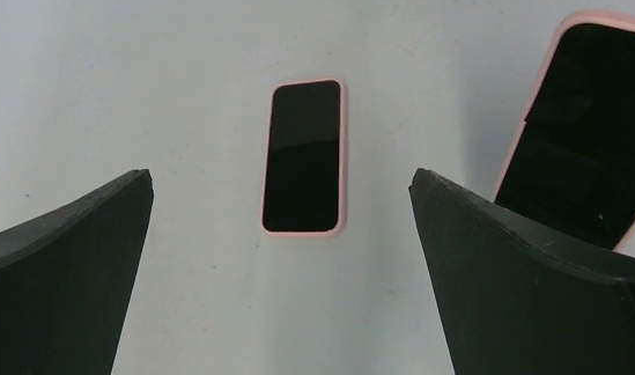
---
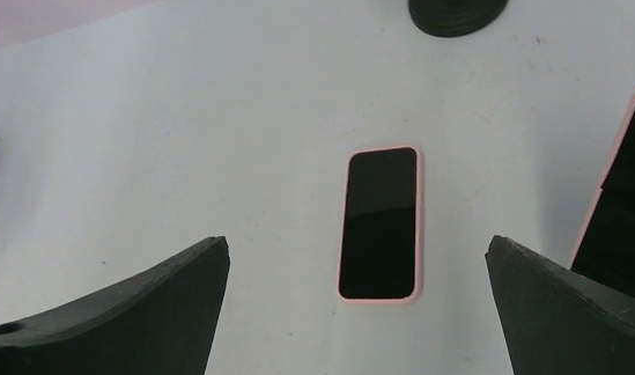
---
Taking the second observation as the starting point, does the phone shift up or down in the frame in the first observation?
Up.
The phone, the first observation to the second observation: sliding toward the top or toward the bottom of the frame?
Toward the bottom.
